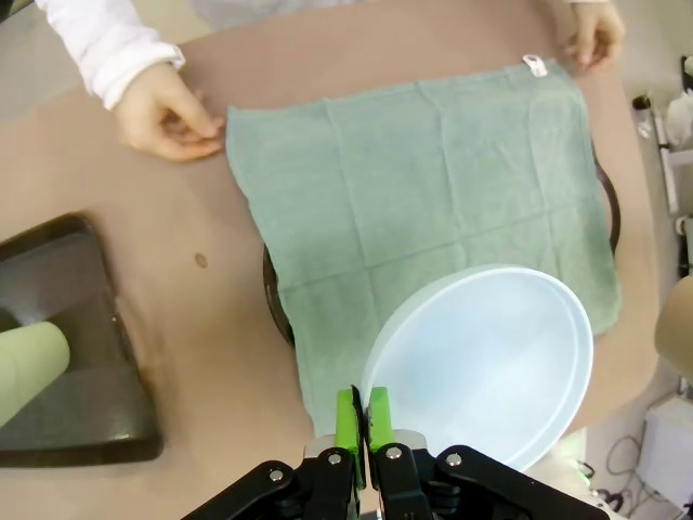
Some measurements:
How far is the point at <614, 145> from me, looking through this camera?
(a) 20.8 cm
(b) 44.6 cm
b
Give the depth of the point at <317, 27> relative to the camera.
(a) 54.2 cm
(b) 37.8 cm
b
What's the range from the camera to the point at <376, 133>?
(a) 62.3 cm
(b) 101.4 cm
(c) 38.3 cm
c
depth from camera for the point at <635, 411>
(a) 302.4 cm
(b) 1360.9 cm
(c) 142.5 cm
(d) 641.5 cm
c
What's the as-the-crow-flies distance from the point at <635, 411> to the point at <317, 27>?
(a) 786.6 cm
(b) 398.6 cm
(c) 202.0 cm
(d) 102.4 cm
c
Please give distance of the point at <203, 301> from the point at <376, 133>.
(a) 7.4 cm
(b) 24.7 cm
(c) 13.6 cm
(d) 45.0 cm
b
How far does the camera sit from the point at <200, 243>?
(a) 38.1 cm
(b) 18.1 cm
a
How far from the camera would you say the point at <473, 338> is?
(a) 31.8 cm
(b) 16.0 cm
b
